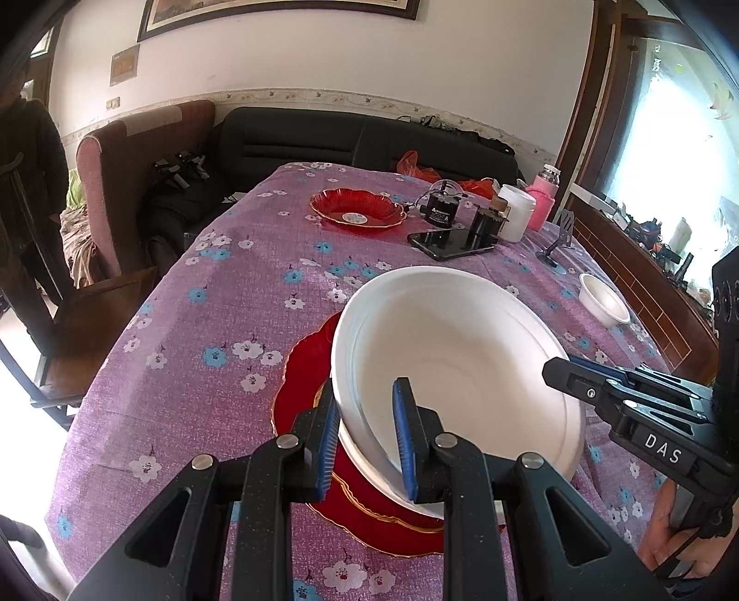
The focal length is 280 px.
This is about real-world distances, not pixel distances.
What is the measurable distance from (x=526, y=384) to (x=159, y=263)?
4.941 feet

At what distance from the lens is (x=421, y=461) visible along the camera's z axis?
7.2 centimetres

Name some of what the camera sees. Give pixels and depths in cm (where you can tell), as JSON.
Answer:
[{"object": "small white bowl", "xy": [602, 303]}, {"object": "large white bowl", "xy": [462, 360], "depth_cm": 17.3}, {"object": "wooden chair", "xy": [78, 333]}, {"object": "red gold-rimmed plate", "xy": [305, 393], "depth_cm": 17.9}]

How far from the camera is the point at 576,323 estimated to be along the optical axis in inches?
14.71

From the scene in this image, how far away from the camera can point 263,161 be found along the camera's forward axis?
1.31 m

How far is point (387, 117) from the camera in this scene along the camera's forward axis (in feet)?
4.66

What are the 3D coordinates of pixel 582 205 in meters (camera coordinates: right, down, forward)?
(1.160, -0.577, 1.136)

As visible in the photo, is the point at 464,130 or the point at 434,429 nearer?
the point at 434,429

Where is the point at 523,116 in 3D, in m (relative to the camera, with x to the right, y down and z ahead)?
(1.025, -1.293, 1.347)

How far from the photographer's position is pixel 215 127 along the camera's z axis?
4.080ft

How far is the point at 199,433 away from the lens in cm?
16.7

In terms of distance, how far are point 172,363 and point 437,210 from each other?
484 mm

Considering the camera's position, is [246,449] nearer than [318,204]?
Yes

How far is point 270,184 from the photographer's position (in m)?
0.52

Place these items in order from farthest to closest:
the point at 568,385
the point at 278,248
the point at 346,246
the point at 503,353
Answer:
the point at 346,246 > the point at 278,248 > the point at 503,353 > the point at 568,385

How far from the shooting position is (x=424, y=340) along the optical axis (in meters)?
0.17

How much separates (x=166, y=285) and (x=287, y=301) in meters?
0.15

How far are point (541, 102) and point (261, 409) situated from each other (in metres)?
2.21
